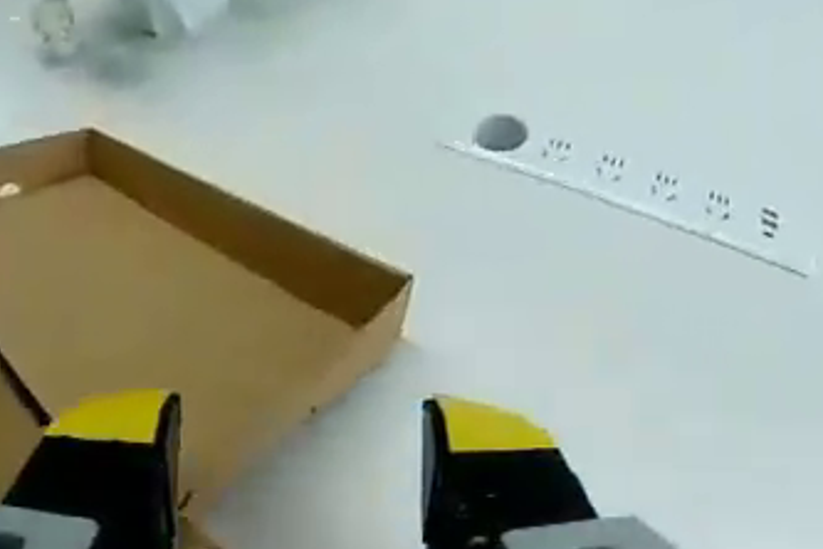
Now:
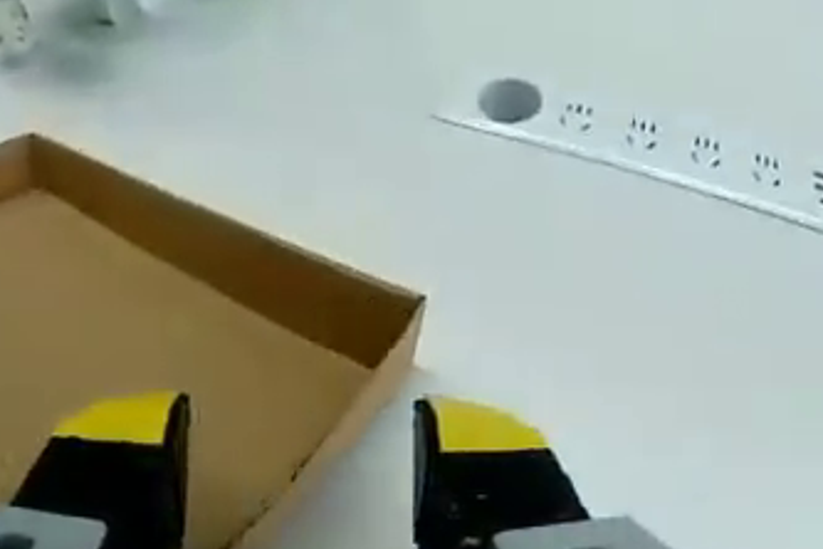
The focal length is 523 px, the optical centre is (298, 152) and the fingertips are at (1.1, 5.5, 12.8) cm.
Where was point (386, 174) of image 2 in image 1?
[392, 185]
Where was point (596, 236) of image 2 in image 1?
[562, 248]
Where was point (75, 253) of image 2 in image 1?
[118, 230]
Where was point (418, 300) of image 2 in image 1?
[406, 278]
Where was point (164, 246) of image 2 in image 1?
[202, 225]
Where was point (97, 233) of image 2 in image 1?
[138, 214]
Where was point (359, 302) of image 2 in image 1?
[356, 278]
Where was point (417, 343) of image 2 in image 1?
[405, 316]
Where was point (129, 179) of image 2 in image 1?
[179, 168]
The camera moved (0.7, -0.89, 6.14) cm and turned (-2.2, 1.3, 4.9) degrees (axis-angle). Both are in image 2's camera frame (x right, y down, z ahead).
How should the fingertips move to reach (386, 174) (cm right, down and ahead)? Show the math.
In image 1: (392, 185)
Lens distortion: small
With the camera's turn undone = (392, 185) rotated by (2.2, -1.3, -4.9) degrees = (381, 157)
Shift in y = 157 - 174 = -17 px
Pixels from centre = 157 - 152 = 5 px
Depth = (focal length * move down - pixels from centre * move ahead) / shift = (523 * (-0.89) - 5 * 6.14) / (-17) = (-465.47 - 30.7) / (-17) = -496.17 / (-17) = 29.2 cm
Right of the camera = (x - centre x) * depth / focal length = (386 - 298) * 29.2 / 523 = 4.9 cm
Down from the camera = (y - centre y) * depth / focal length = (174 - 152) * 29.2 / 523 = 1.2 cm
Offset = (right, down, depth) - fingertips = (4.9, 1.2, 29.2) - (1.1, 5.5, 12.8) = (3.8, -4.3, 16.4) cm
Between the fingers? no
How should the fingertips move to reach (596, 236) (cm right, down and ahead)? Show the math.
In image 1: (562, 248)
Lens distortion: too large to triangulate
Depth by eye ~ 22.8 cm
Right of the camera ~ 14.8 cm
Down from the camera ~ 4.2 cm
Offset = (right, down, depth) - fingertips = (14.8, 4.2, 22.8) - (1.1, 5.5, 12.8) = (13.7, -1.3, 10.0) cm
Between the fingers? no
